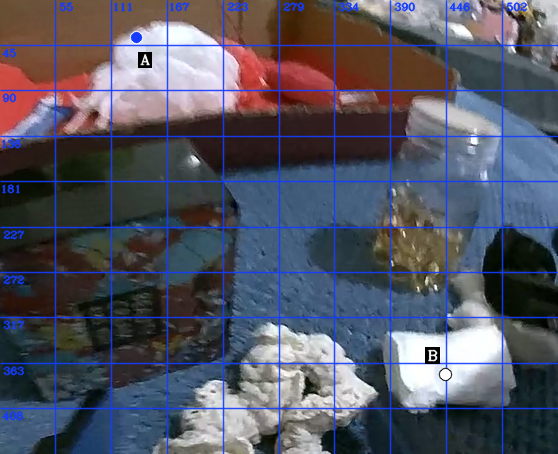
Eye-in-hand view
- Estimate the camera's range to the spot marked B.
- ~12.5 cm
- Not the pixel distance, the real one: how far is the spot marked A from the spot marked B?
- ~25.9 cm
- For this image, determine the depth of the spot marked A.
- ~24.3 cm
